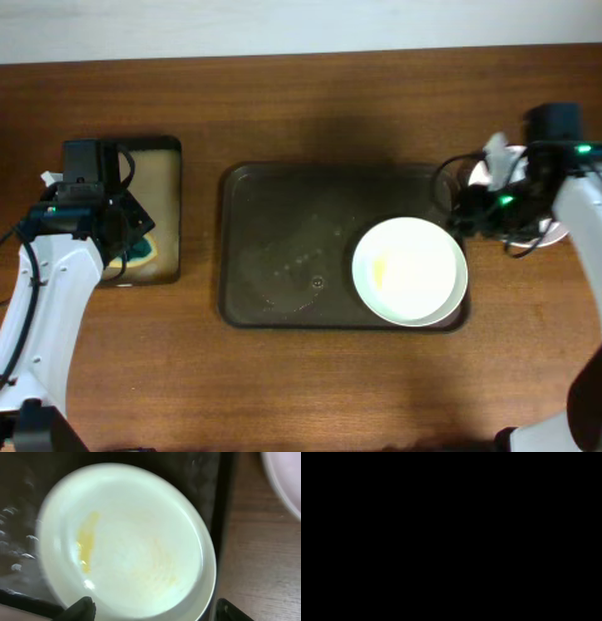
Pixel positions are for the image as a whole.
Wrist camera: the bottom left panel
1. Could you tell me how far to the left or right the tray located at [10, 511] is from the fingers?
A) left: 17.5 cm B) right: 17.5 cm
A)
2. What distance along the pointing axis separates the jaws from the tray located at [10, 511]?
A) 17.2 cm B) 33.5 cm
A)
